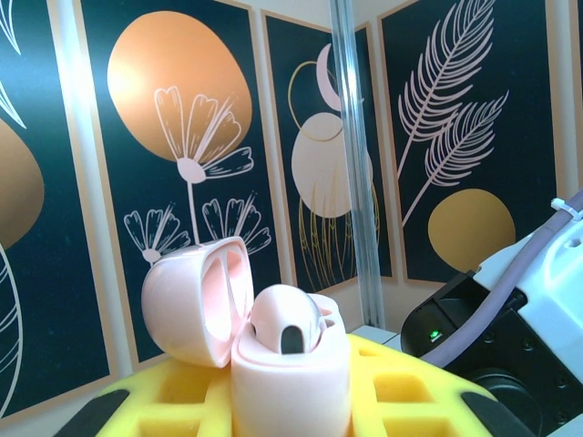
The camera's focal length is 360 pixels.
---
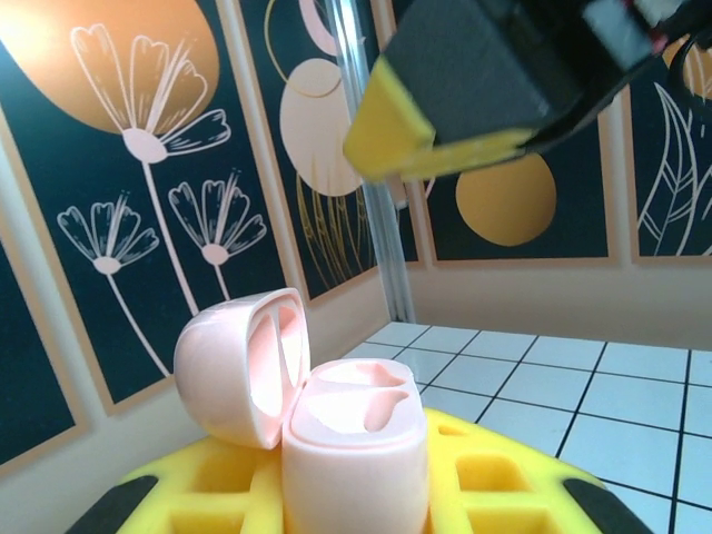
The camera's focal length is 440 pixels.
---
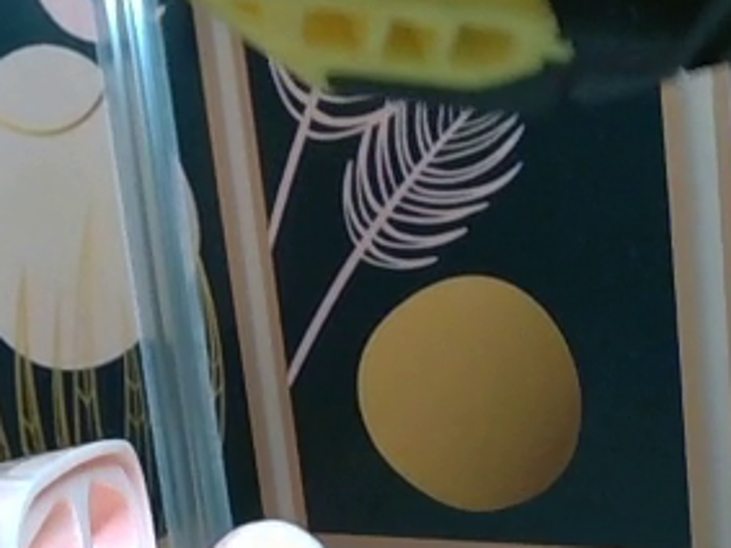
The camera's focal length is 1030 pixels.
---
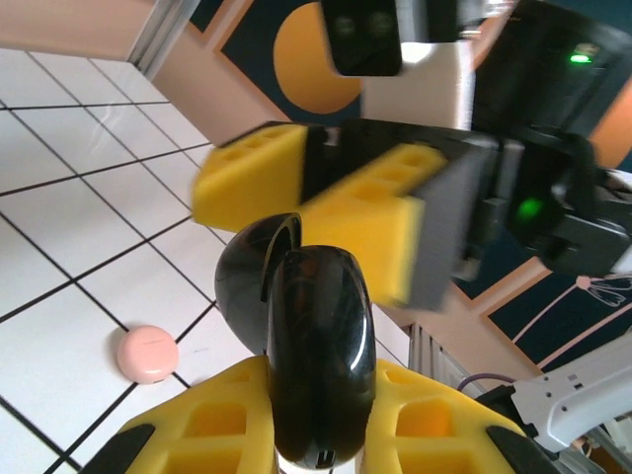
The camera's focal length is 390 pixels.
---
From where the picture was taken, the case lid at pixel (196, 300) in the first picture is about 5.8 centimetres away.
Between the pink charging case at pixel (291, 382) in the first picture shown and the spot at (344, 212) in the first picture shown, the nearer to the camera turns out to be the pink charging case at pixel (291, 382) in the first picture shown.
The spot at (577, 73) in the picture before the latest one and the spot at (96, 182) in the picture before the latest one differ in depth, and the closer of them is the spot at (577, 73) in the picture before the latest one.
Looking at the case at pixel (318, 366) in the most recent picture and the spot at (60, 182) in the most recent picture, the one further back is the spot at (60, 182) in the most recent picture.
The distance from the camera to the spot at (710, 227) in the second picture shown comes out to 59.8 centimetres.
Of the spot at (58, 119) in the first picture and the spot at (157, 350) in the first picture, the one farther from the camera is the spot at (157, 350) in the first picture.
